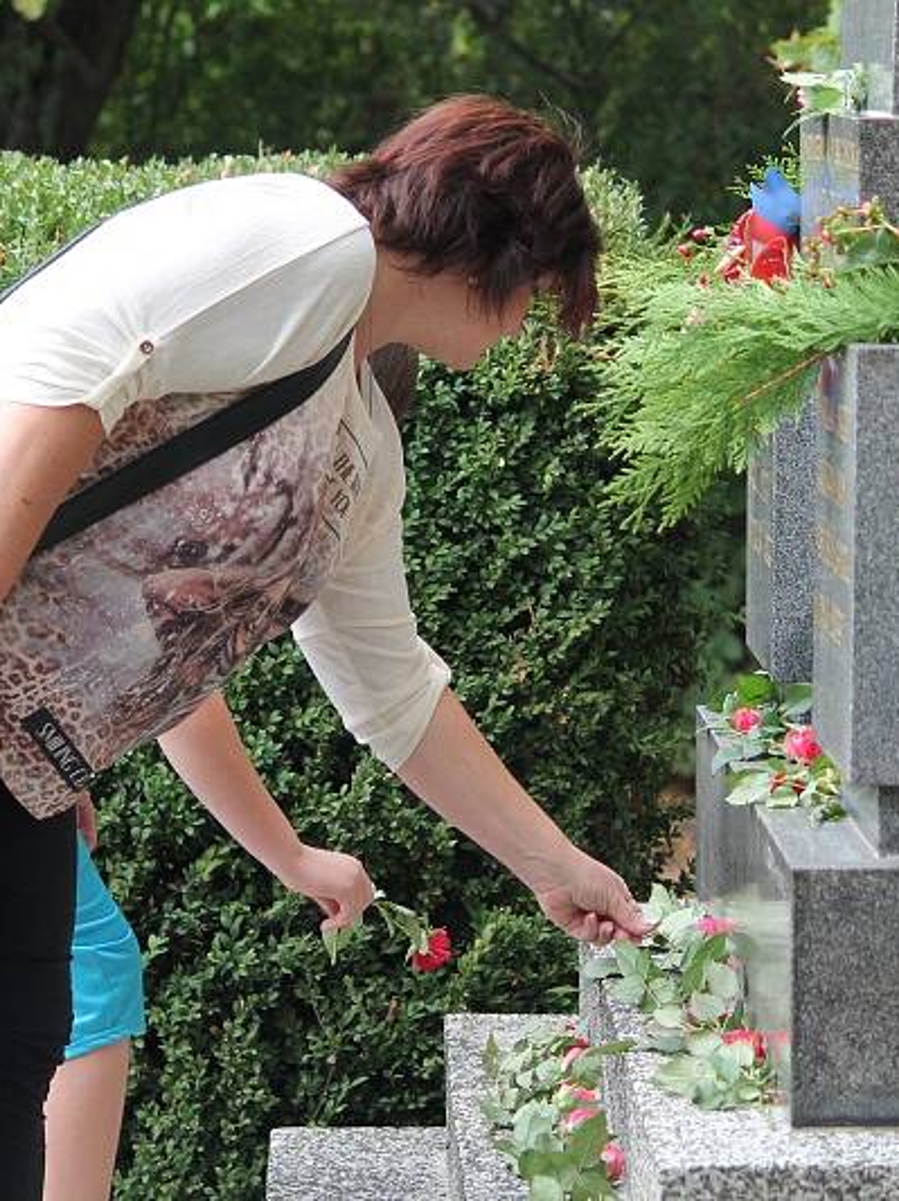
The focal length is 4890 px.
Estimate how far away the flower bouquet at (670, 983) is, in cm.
634.0
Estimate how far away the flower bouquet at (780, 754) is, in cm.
682.4
